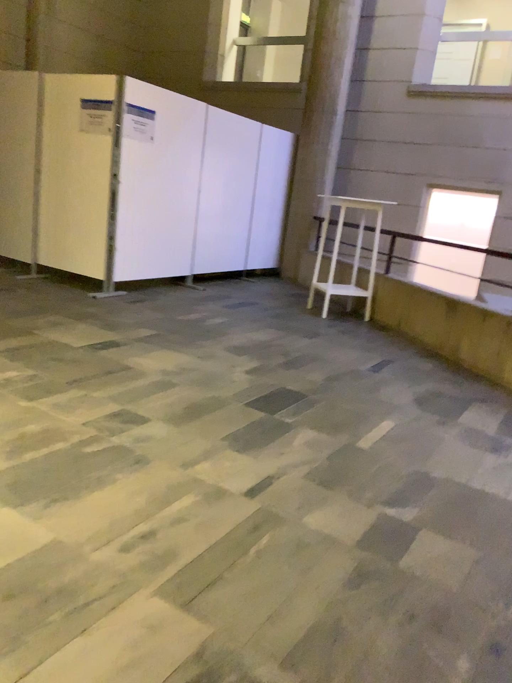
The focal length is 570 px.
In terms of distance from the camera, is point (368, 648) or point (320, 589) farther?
point (320, 589)

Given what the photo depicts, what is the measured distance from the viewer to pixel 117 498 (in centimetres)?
200

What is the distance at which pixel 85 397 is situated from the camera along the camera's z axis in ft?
9.38

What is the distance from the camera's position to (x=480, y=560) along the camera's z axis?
1939 millimetres

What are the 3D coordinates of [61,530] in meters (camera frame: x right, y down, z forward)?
(-0.61, 0.62, 1.79)

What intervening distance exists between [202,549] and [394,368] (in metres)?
2.65

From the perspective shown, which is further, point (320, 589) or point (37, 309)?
point (37, 309)

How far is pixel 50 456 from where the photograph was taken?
225cm

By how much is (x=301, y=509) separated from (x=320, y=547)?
0.73 feet

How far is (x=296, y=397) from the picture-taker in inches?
129

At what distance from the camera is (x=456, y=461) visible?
8.87 ft

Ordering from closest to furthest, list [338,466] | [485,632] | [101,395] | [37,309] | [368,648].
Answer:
[368,648] → [485,632] → [338,466] → [101,395] → [37,309]

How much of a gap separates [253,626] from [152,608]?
27cm

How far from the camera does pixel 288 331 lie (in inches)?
190

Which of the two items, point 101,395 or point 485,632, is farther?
point 101,395

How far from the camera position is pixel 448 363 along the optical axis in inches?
178

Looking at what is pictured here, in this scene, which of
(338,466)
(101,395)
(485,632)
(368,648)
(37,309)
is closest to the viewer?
(368,648)

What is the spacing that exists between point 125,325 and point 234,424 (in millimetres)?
1849

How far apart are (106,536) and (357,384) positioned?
7.23ft

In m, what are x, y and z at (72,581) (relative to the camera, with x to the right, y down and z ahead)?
(-0.51, 0.69, 1.57)

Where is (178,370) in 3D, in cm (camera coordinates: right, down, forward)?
(-47, 23, 346)

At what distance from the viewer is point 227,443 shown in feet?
8.42

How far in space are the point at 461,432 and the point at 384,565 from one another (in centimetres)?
145
